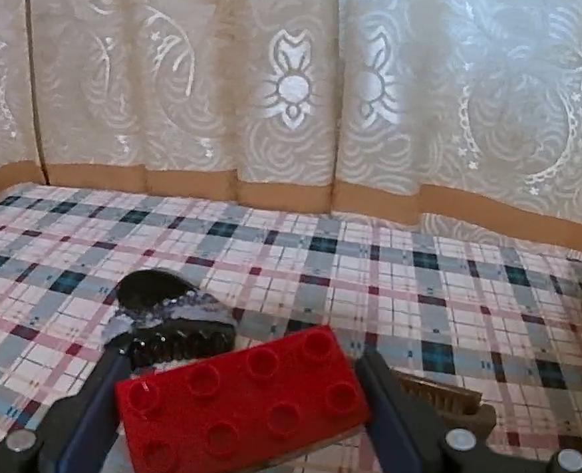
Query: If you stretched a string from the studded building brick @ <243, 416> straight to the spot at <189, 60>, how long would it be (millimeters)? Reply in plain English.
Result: Straight-line distance, the studded building brick @ <243, 416> to the spot at <189, 60>: 314 millimetres.
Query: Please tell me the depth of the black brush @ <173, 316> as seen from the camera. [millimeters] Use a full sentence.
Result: From the lens, the black brush @ <173, 316> is about 202 millimetres away.
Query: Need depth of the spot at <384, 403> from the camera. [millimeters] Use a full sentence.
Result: The camera depth at the spot at <384, 403> is 92 millimetres.
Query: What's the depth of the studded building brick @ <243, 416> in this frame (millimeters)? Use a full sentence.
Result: In this image, the depth of the studded building brick @ <243, 416> is roughly 92 millimetres.
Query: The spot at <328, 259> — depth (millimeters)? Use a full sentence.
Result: The camera depth at the spot at <328, 259> is 311 millimetres.
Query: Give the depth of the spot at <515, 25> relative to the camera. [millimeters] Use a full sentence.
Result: The camera depth at the spot at <515, 25> is 276 millimetres.
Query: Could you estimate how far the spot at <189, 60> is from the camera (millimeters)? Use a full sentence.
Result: From the lens, the spot at <189, 60> is about 324 millimetres away.
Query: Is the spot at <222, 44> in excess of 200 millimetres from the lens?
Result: Yep
